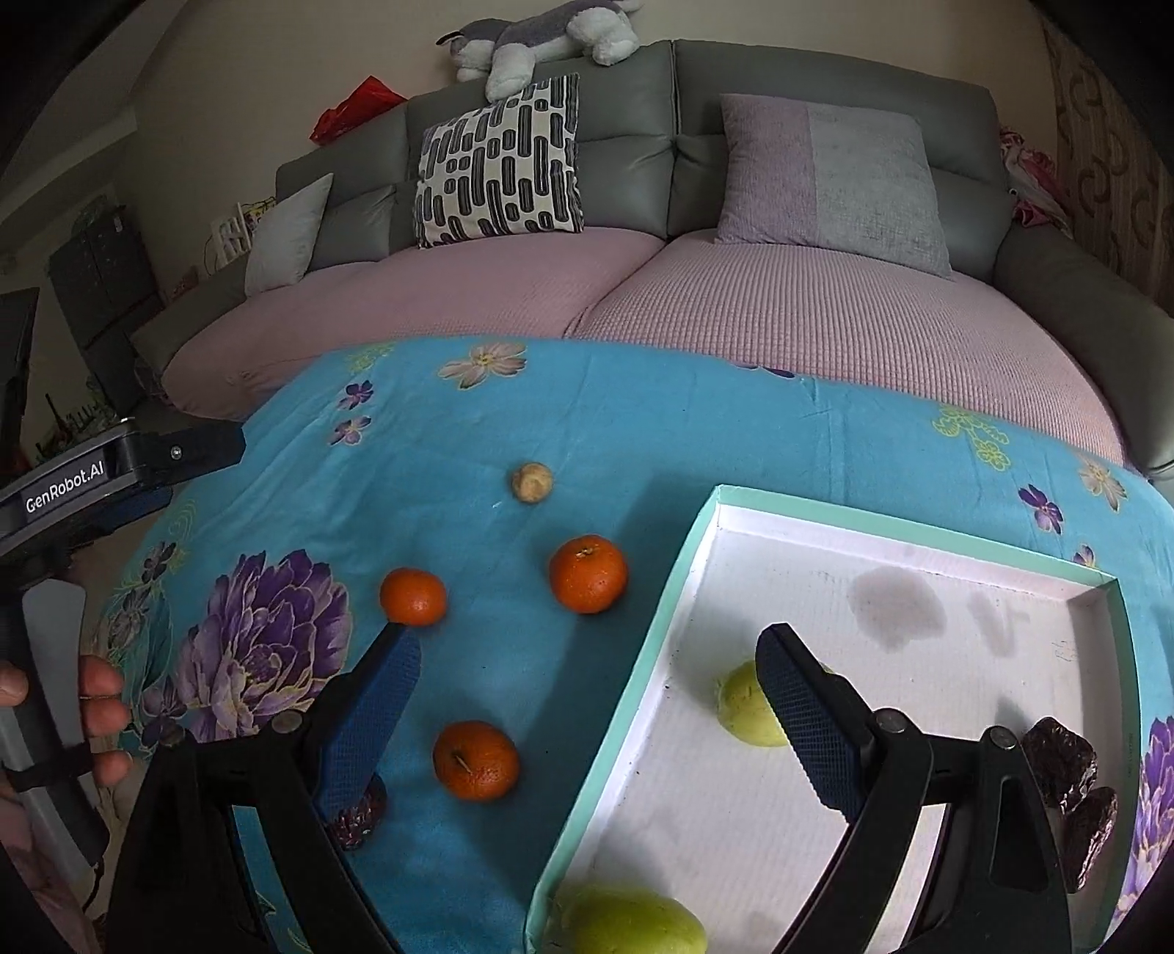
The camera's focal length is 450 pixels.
**the depth at the tangerine at pixel 588,571, in cm?**
About 20.6 cm from the camera.

**Could you tell me whether the tangerine at pixel 588,571 would fit into a gap 2.3 cm wide? Write 1 for yes and 0 for no.**
0

**Now determine: the blue floral cloth at pixel 376,461 or the white tray at pixel 931,627, which is farther from the camera?**
I think the blue floral cloth.

